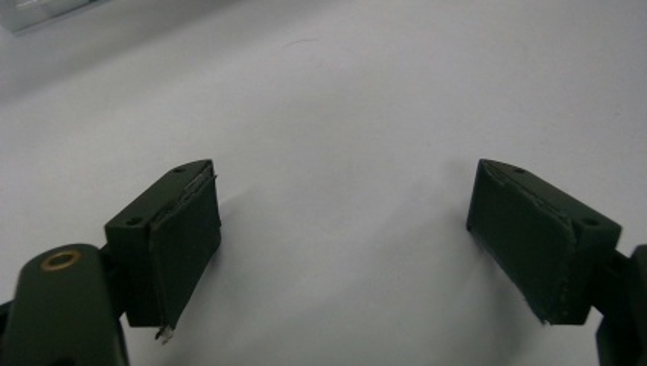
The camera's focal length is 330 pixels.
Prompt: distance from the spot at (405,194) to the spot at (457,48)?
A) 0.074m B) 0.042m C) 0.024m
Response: A

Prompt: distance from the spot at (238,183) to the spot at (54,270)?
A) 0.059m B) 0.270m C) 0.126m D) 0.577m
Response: A

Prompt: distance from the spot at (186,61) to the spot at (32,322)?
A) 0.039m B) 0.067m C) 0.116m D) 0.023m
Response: C

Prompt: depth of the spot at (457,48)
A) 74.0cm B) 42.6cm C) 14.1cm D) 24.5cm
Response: C

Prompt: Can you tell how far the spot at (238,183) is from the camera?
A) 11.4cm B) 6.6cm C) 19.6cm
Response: A

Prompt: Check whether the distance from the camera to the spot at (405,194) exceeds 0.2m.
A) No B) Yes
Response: A

